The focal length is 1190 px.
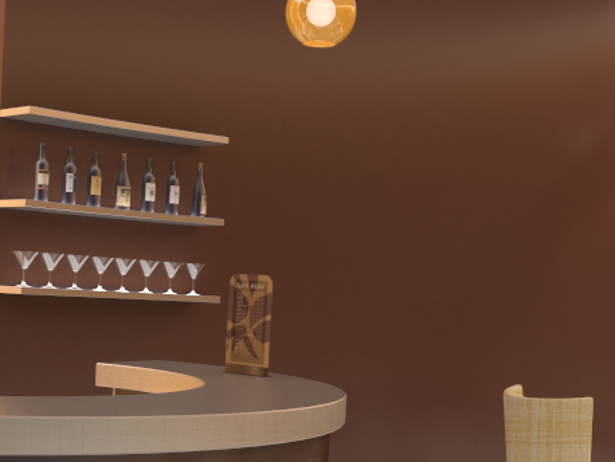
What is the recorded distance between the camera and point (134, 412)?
3154 mm

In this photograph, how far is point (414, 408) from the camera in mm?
7482

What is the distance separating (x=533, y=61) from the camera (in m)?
7.89

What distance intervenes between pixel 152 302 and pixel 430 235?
196 cm

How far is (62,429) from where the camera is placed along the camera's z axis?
2960mm

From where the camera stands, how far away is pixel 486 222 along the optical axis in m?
7.73

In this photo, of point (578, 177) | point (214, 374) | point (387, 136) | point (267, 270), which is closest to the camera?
point (214, 374)

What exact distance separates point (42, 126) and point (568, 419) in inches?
118

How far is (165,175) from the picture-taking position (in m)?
6.58

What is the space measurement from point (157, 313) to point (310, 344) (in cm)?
106

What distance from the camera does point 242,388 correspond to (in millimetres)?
4164

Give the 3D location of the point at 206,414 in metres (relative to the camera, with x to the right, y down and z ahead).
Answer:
(-0.28, 0.50, 3.23)

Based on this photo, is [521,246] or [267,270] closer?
[267,270]

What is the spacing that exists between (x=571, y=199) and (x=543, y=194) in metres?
0.21

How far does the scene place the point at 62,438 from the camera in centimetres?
296

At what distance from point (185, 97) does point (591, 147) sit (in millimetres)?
2856

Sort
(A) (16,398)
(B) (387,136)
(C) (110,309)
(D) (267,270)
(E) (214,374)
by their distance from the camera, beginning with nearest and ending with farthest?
(A) (16,398), (E) (214,374), (C) (110,309), (D) (267,270), (B) (387,136)

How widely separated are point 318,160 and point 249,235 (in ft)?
2.16

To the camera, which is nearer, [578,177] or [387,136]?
[387,136]

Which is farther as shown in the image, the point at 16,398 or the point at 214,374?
the point at 214,374

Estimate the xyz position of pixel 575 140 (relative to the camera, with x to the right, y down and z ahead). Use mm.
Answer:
(1725, -575, 7975)

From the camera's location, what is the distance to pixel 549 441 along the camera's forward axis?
5.96 m

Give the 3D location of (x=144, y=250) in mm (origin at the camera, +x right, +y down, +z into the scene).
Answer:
(-891, 105, 6477)
